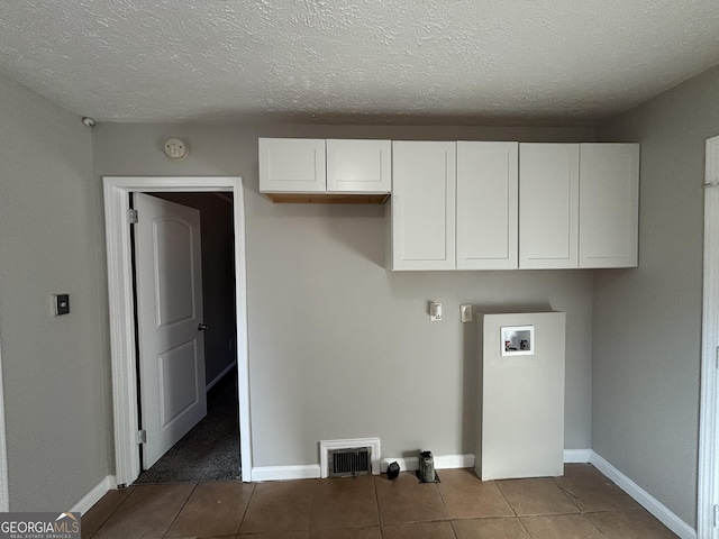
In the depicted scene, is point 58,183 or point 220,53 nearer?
point 220,53

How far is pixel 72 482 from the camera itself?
1753 millimetres

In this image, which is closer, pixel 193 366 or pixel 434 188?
pixel 434 188

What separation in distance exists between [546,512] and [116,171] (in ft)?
11.1

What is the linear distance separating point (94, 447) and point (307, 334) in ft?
4.93

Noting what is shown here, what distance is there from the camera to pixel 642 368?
181 cm

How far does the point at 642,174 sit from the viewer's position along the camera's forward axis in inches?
71.7

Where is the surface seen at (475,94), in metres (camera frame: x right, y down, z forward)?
(0.64, -0.96, 1.68)

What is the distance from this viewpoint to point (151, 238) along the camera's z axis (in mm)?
2227

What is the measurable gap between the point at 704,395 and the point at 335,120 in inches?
98.6

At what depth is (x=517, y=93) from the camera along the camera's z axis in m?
1.67

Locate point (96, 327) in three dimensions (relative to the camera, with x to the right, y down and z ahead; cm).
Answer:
(-170, 37, 196)

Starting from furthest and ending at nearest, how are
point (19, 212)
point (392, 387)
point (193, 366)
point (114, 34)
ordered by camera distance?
point (193, 366) > point (392, 387) > point (19, 212) > point (114, 34)

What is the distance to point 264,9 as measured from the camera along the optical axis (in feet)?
3.54

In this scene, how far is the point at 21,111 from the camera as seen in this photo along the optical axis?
153 cm

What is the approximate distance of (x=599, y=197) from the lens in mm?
1824

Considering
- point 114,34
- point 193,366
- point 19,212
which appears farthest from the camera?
point 193,366

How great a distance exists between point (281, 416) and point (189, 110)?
6.64 ft

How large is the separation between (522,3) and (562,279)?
1.71 meters

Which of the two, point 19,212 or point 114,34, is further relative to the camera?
point 19,212

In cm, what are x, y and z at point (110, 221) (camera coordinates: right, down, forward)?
(-161, -31, 197)

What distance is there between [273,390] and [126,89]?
6.33ft

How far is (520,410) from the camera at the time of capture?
2039 millimetres
